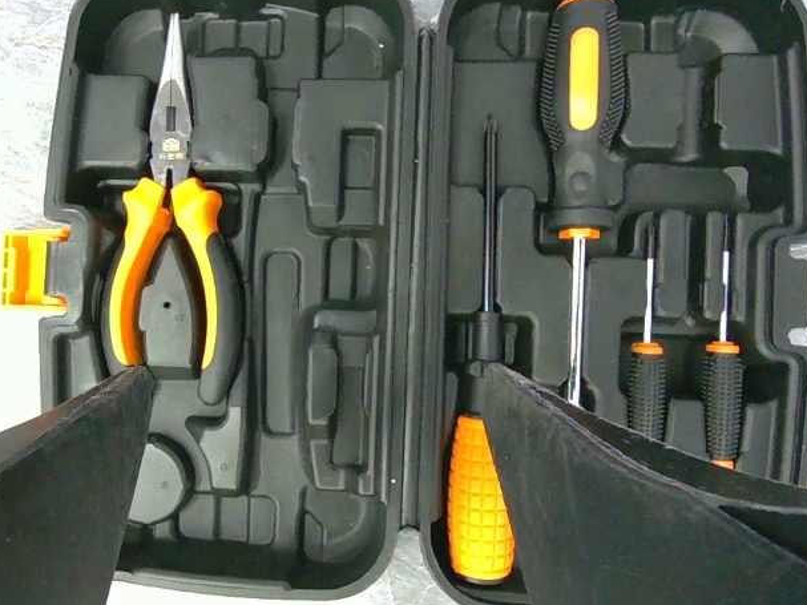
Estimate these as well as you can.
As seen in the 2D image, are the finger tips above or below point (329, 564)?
Above.
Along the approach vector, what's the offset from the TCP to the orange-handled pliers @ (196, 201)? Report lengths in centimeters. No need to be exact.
Approx. 10 cm.
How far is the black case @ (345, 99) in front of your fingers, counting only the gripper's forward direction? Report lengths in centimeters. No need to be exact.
Approx. 13 cm.
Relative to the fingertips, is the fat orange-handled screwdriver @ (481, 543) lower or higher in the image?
Lower.
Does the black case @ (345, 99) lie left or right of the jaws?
Right.
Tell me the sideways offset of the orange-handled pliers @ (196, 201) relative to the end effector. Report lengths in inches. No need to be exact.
2 in to the left.
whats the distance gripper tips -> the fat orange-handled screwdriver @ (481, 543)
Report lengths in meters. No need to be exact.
Approx. 0.12 m.
